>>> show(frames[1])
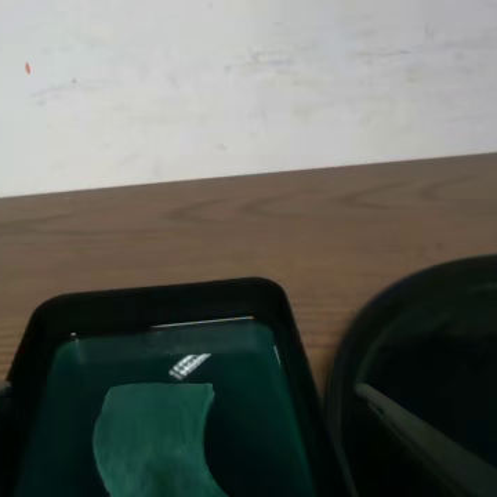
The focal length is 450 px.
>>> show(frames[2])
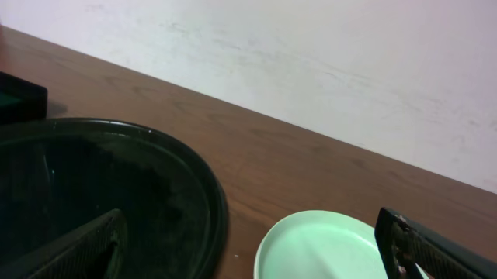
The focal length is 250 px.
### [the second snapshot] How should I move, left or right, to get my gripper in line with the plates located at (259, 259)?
right

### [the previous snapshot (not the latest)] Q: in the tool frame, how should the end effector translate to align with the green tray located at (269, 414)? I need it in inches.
right by 2.2 and down by 5.7

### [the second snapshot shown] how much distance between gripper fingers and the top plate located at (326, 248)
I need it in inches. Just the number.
10.0

